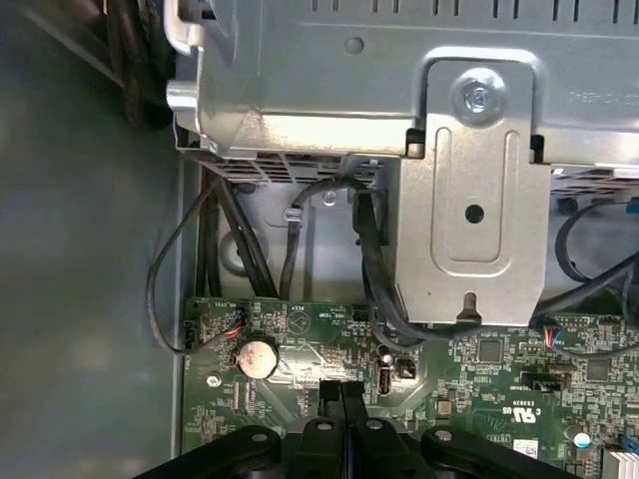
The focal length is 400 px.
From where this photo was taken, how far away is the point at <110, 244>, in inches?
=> It's about 5.3 in away.
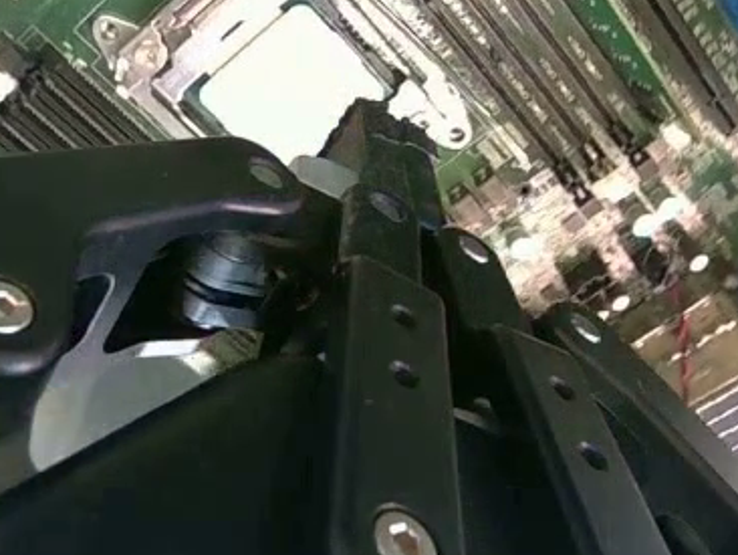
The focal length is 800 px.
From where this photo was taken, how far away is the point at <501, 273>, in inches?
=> It's about 4.9 in away.
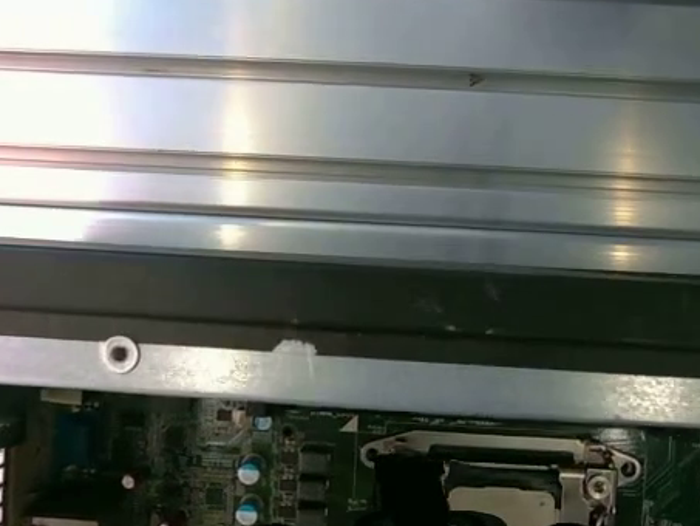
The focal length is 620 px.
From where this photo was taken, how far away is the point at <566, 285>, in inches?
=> It's about 3.0 in away.
